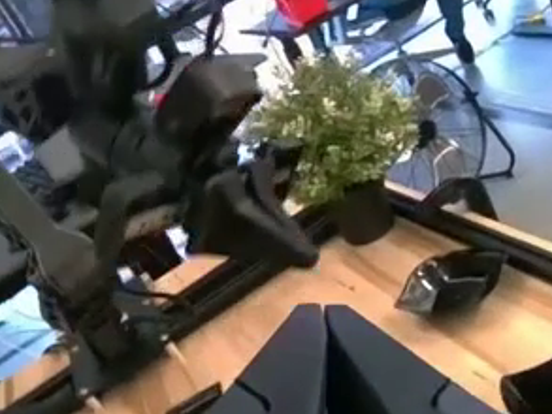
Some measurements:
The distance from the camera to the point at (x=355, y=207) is 68.8 centimetres.
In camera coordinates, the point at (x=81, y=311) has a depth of 67.6 centimetres.
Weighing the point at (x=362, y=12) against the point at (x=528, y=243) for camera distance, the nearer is the point at (x=528, y=243).
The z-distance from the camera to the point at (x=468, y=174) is 218.4 centimetres.
